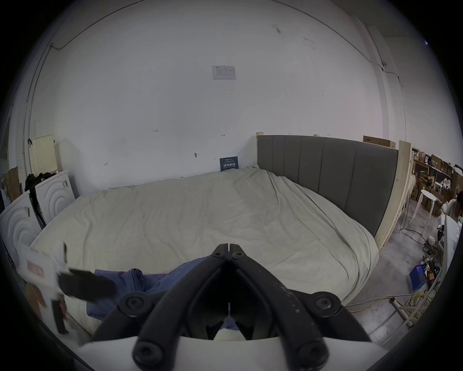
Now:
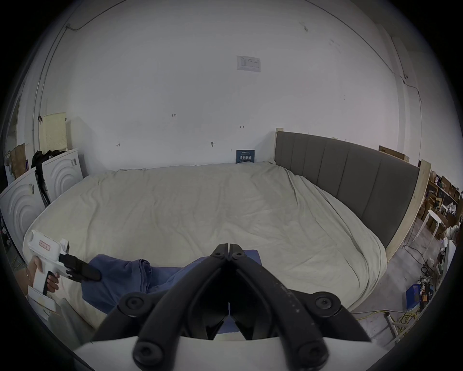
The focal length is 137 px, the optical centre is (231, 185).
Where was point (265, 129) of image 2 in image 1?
[246, 134]
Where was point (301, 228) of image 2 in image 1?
[282, 226]
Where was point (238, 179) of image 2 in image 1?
[221, 186]
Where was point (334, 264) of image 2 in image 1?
[317, 259]
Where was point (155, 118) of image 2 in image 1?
[138, 135]
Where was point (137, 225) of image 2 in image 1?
[127, 238]
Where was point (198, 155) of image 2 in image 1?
[183, 167]
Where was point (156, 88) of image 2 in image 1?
[138, 106]
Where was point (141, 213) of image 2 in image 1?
[130, 228]
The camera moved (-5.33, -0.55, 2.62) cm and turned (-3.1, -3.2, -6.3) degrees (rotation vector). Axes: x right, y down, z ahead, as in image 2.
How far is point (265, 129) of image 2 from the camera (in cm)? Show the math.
Same point in image 1: (246, 134)
Lens distortion: too large to triangulate
Estimated depth ~ 119.6 cm
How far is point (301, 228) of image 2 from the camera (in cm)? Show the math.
Same point in image 1: (282, 226)
Lens distortion: too large to triangulate
Estimated depth ~ 42.7 cm
